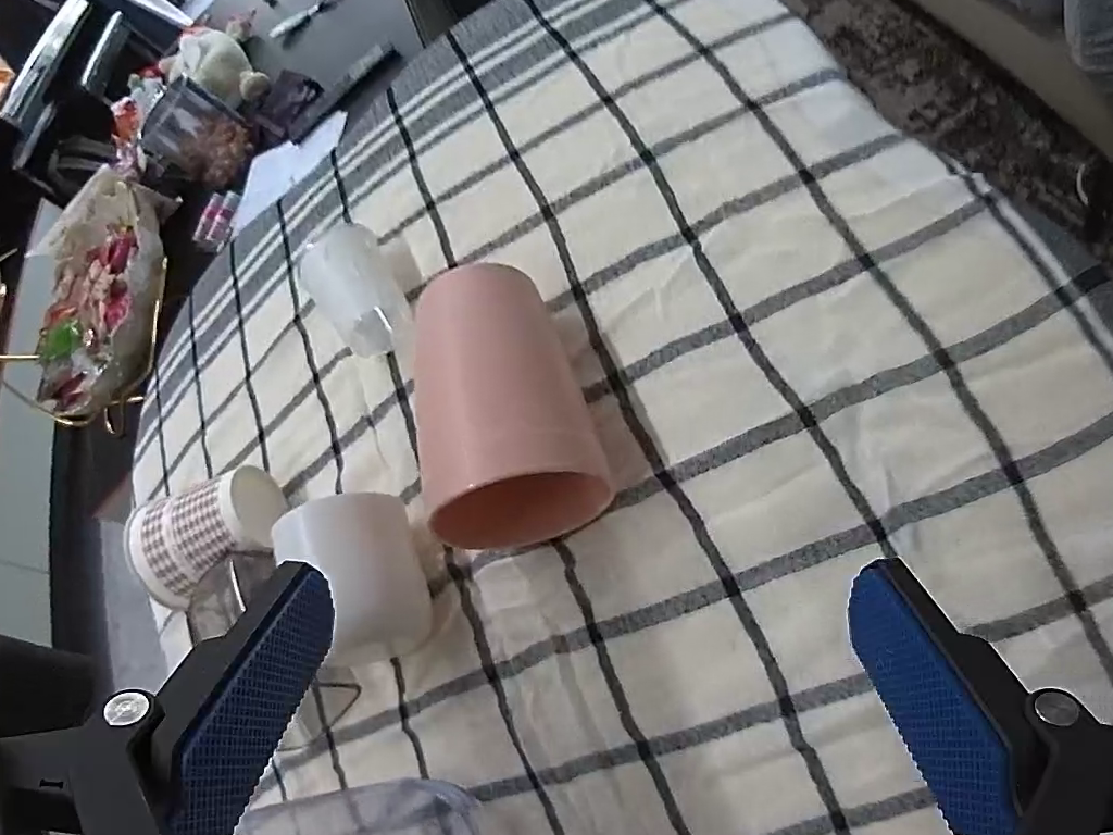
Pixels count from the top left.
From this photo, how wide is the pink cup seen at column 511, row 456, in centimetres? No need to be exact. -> My estimate is 6cm.
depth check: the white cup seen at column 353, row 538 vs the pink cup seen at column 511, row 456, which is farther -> The white cup lies farther out.
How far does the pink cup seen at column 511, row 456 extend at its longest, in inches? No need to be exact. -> 5in or so.
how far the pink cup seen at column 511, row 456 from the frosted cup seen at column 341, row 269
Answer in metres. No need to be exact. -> Best guess: 0.18m.
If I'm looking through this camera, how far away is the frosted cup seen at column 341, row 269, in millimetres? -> It's about 344mm away.
